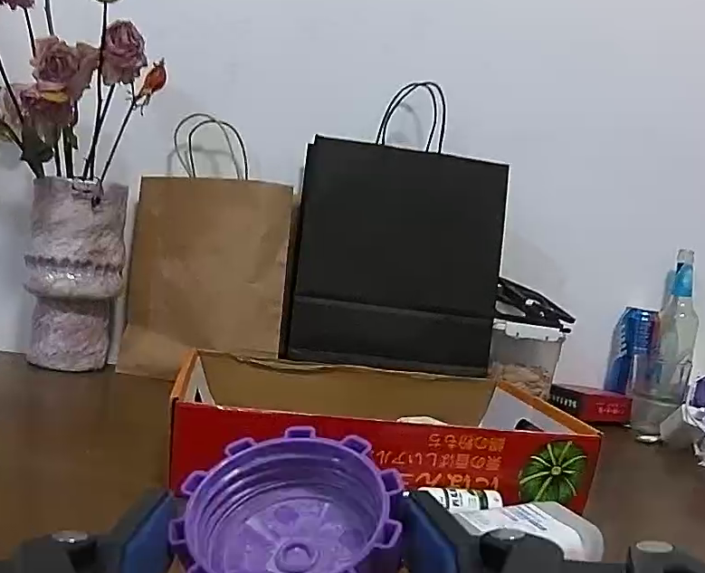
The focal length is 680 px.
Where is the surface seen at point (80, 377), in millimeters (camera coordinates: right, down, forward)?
(-329, 107, 769)

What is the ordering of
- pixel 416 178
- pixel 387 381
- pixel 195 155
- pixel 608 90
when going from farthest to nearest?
pixel 608 90 > pixel 195 155 > pixel 416 178 > pixel 387 381

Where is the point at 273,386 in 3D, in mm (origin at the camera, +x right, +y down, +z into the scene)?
(-80, 101, 680)

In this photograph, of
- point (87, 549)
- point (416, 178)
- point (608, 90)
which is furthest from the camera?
point (608, 90)

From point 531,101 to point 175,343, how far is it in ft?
2.023

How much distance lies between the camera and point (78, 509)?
39.9cm

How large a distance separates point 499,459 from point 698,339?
714 millimetres

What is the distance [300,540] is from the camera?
5.51 inches

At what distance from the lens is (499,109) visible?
37.57 inches

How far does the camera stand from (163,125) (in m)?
0.897

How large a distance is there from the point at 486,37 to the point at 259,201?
0.422m

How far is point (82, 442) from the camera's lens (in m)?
0.532

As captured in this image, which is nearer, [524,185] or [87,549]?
[87,549]

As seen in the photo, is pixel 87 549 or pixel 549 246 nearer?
pixel 87 549

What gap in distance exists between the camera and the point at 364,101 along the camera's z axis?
36.59 inches

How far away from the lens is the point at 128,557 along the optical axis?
4.08 inches

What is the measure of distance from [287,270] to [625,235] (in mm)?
528

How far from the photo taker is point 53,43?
2.196 feet

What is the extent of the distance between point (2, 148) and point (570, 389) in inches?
34.84

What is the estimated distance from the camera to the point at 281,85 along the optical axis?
91.4cm

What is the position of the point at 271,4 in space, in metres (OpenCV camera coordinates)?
(-0.109, -0.405, 0.905)

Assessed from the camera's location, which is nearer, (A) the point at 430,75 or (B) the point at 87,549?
(B) the point at 87,549

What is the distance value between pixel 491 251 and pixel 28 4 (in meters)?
0.634
